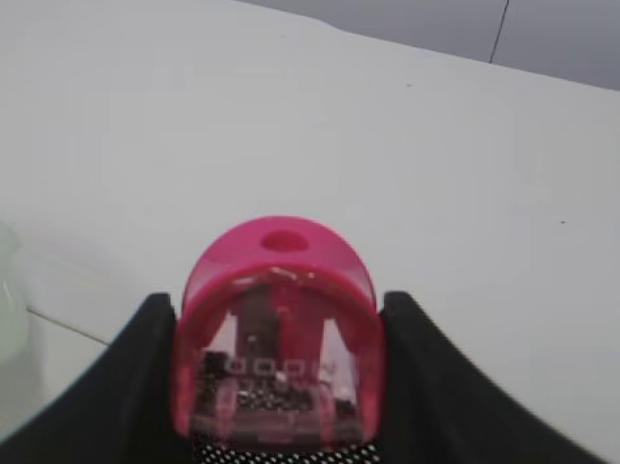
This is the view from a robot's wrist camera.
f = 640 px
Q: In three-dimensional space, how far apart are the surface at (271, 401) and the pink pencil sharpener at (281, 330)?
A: 1.1 cm
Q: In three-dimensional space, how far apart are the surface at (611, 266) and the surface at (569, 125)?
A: 23.8 cm
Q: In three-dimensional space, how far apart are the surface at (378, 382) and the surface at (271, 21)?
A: 79.0 cm
